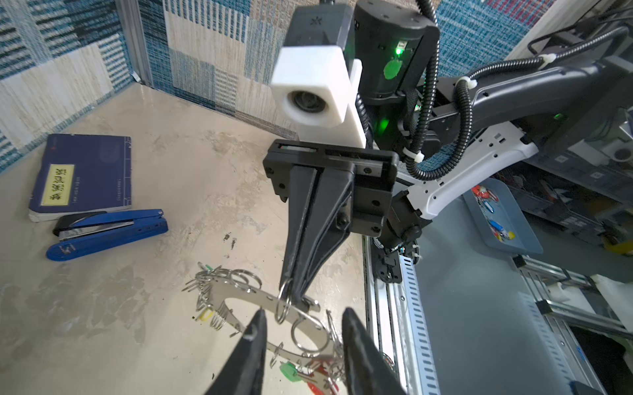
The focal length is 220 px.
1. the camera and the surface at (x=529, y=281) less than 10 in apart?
No
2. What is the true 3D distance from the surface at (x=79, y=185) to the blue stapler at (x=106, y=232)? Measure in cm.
12.9 cm
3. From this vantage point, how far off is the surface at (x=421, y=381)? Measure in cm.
40.2 cm
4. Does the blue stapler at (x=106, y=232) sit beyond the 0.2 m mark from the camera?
Yes
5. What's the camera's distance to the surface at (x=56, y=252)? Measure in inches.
13.1 in
